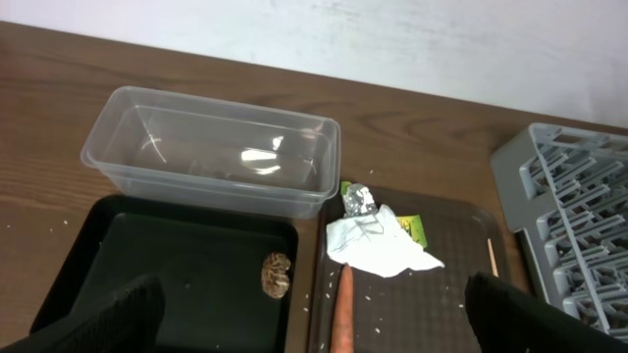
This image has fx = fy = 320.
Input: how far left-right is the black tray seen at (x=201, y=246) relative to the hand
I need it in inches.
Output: left by 6.3
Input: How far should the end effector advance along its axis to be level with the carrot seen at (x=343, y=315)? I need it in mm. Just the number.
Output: 216
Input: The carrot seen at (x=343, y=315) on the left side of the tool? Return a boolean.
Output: false
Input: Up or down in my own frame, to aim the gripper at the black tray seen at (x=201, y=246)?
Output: down
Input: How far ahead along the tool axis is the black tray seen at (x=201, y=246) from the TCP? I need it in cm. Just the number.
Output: 28.3
